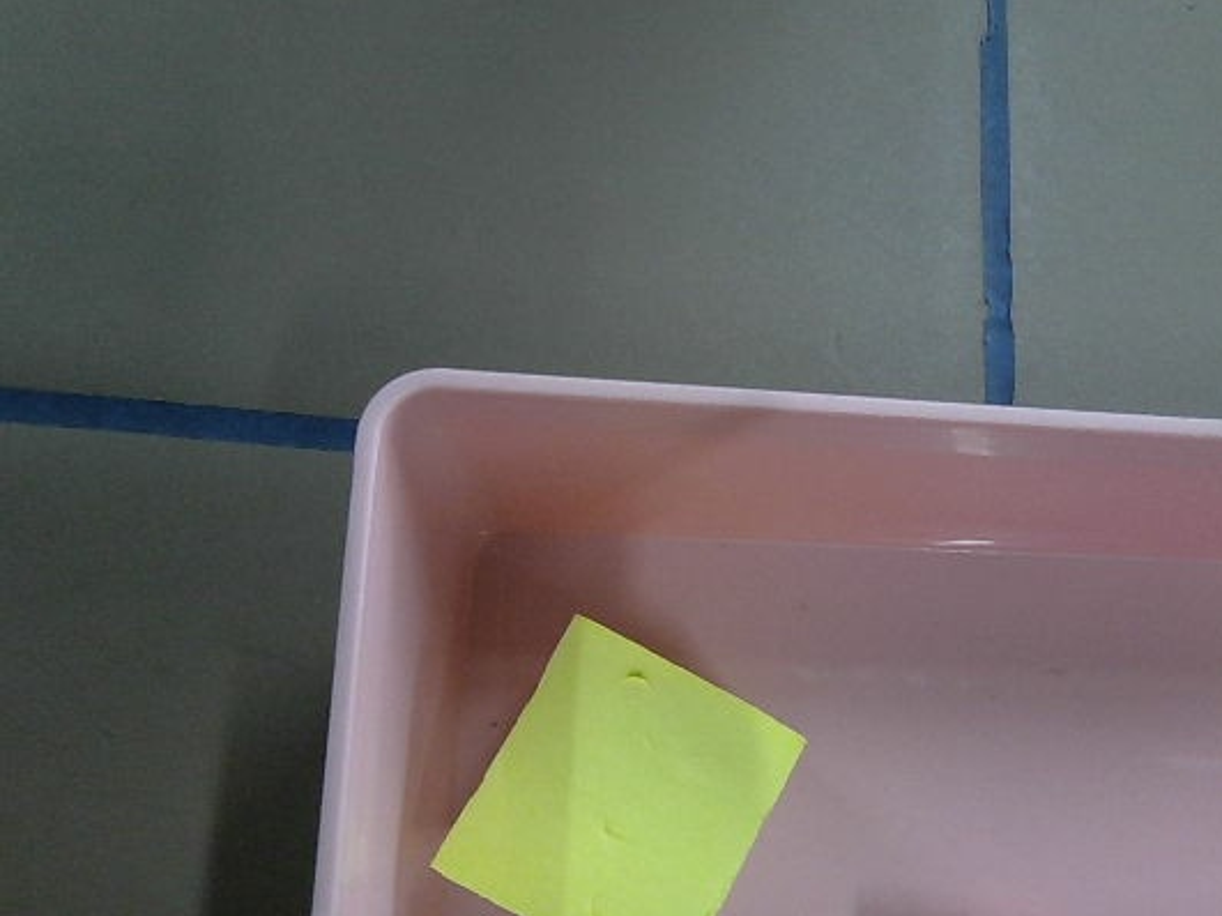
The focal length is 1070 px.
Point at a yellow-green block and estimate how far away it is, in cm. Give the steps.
Position in the image: (627, 797)
Endpoints: (505, 741), (739, 866)
Size in pixels = √((739 − 505)² + (866 − 741)²) = 265 px
Physical size ≈ 5.8 cm
Depth = focal length × physical size ÷ size in pixels = 1070 × 5.8 ÷ 265 = 23.4 cm
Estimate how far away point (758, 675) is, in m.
0.307
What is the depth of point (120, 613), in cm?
29.1
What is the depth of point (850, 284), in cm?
34.2
